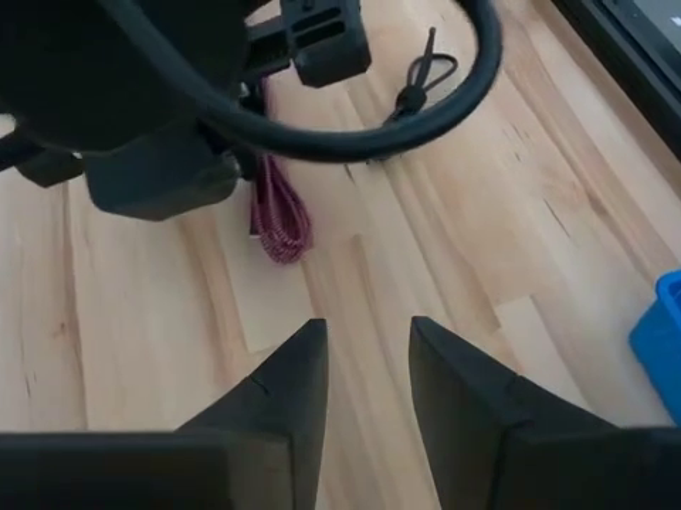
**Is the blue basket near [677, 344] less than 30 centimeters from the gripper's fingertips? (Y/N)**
Y.

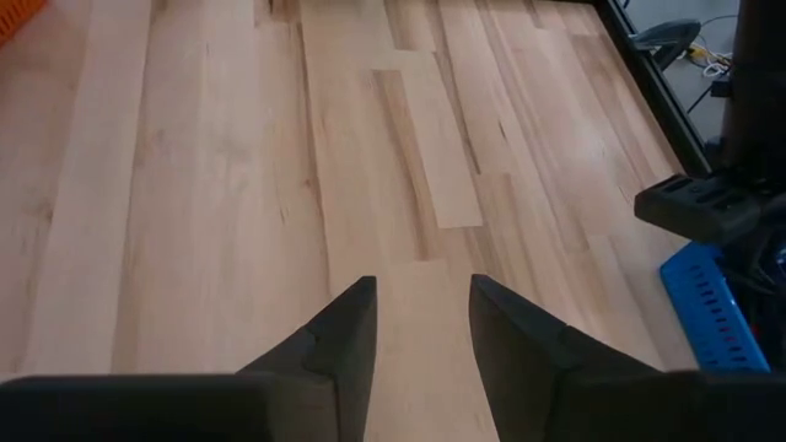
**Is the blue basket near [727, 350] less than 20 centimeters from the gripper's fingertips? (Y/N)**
N.

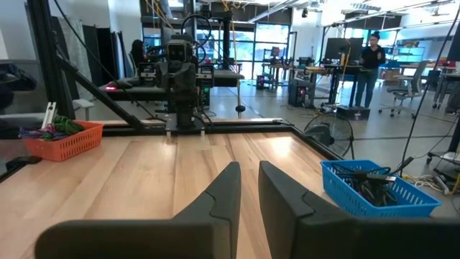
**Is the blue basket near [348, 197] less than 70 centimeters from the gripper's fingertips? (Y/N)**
Y.

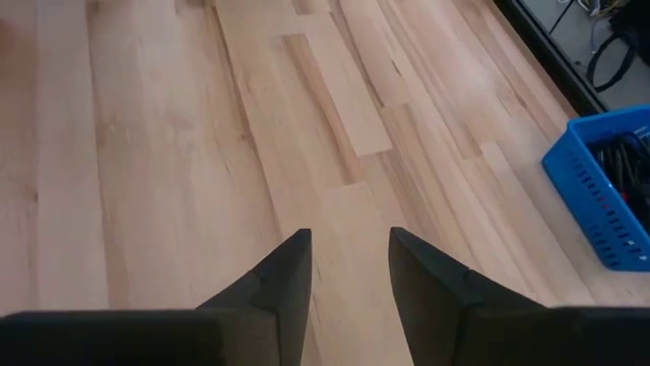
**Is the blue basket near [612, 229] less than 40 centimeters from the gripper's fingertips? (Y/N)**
Y.

